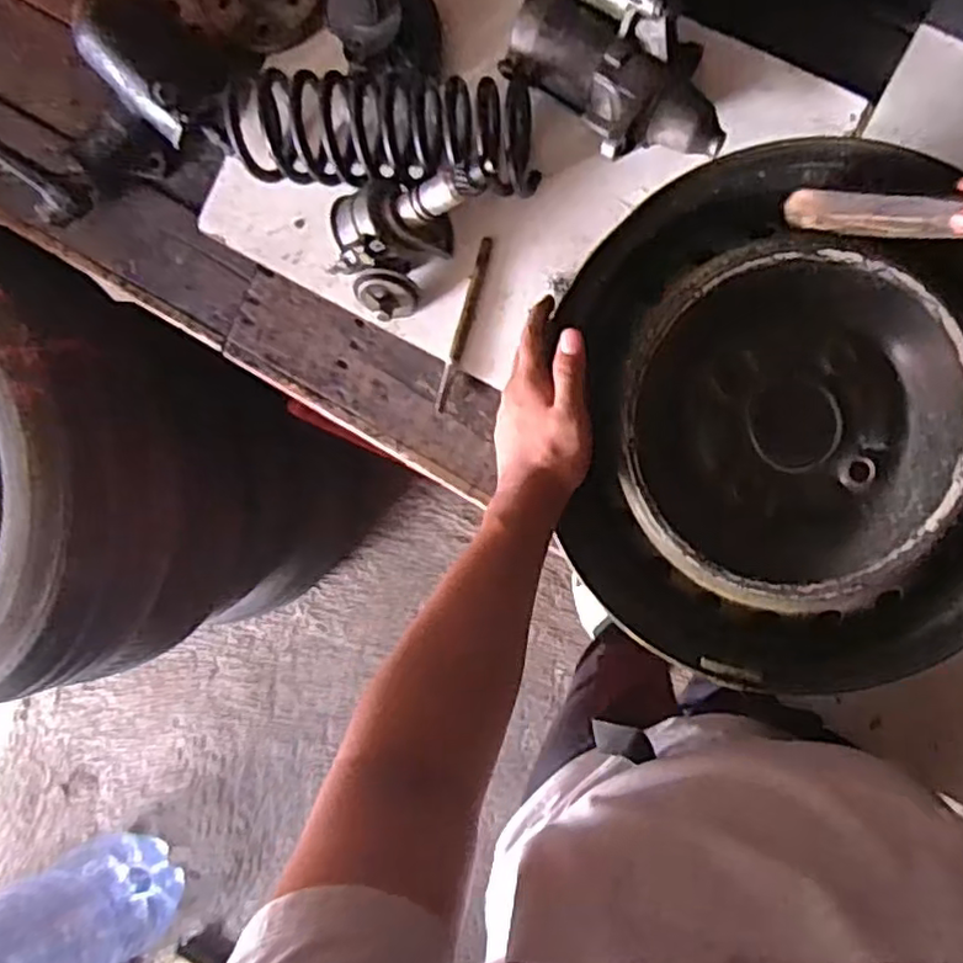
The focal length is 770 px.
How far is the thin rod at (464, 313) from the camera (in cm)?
72.8
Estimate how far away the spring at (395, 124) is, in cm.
67.6
